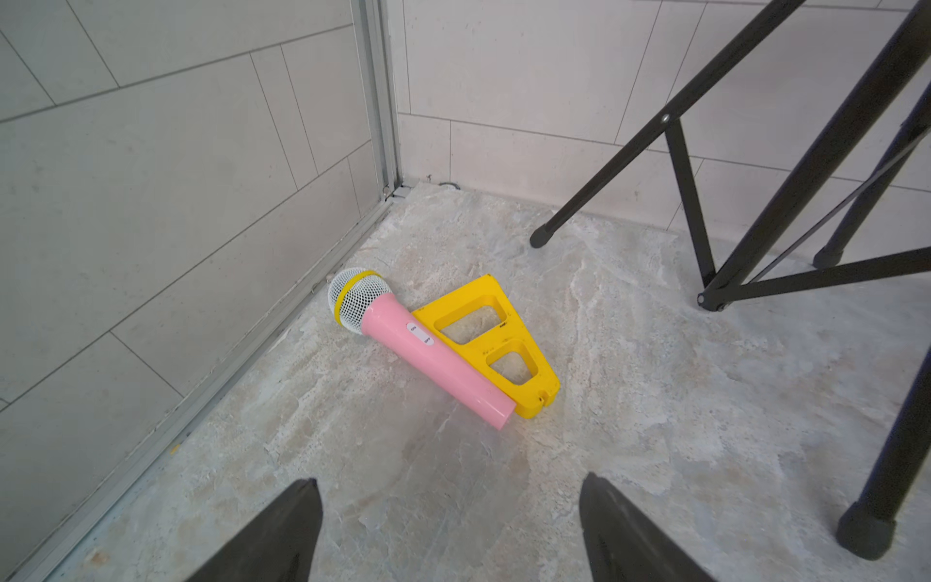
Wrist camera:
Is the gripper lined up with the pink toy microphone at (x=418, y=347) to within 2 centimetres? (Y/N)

N.

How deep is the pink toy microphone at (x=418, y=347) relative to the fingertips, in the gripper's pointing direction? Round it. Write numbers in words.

Fourteen centimetres.

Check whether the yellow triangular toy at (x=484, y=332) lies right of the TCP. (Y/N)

Y.

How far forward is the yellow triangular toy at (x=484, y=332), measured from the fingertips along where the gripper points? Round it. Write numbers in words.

Eighteen centimetres.

